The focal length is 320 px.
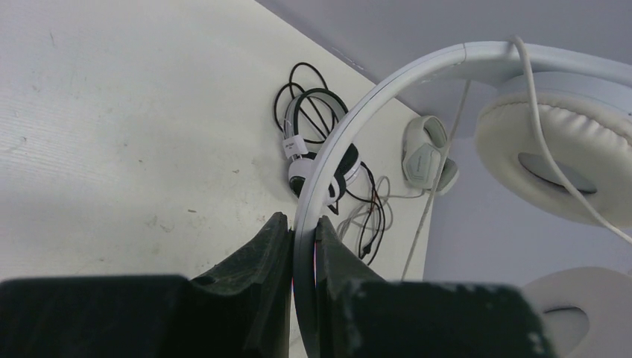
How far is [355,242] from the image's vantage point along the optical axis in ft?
2.236

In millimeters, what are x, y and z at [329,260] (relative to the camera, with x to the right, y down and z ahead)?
(4, 21, 89)

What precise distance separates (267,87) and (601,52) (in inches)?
21.23

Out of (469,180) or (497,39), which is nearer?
(497,39)

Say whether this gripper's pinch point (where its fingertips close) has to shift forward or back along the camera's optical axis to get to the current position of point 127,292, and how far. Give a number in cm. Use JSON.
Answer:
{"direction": "back", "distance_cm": 11.6}

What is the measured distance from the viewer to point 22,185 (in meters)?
0.343

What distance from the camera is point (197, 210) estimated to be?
474 millimetres

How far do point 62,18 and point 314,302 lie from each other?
18.58 inches

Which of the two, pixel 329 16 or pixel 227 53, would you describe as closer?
pixel 227 53

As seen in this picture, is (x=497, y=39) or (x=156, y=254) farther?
(x=497, y=39)

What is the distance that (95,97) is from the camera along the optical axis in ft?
1.258

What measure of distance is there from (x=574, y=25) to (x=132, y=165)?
64.8 cm

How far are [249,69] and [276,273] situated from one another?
0.500m

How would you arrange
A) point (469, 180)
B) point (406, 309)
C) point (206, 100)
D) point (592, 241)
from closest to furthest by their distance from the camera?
point (406, 309) < point (206, 100) < point (592, 241) < point (469, 180)

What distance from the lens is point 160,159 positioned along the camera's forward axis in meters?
0.437

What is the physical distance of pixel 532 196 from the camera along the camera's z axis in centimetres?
16.1

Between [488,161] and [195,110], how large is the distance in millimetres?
413

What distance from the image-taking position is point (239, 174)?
1.707 feet

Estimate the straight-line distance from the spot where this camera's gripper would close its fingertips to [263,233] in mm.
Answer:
39

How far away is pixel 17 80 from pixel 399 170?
28.73 inches

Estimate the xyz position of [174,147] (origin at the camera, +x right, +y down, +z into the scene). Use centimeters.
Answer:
(-19.5, -5.0, 44.9)

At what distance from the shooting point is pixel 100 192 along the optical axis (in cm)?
39.1

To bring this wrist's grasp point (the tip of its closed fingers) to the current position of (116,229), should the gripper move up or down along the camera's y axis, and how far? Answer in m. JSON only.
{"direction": "down", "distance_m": 0.042}

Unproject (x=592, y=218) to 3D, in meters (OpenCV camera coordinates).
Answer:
(0.128, 0.016, 0.146)

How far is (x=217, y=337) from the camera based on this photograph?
0.042 metres

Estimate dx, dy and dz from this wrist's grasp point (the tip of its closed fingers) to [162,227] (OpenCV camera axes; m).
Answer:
(-0.204, 0.045, 0.292)

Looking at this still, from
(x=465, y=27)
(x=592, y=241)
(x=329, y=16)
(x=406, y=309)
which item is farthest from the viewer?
(x=592, y=241)
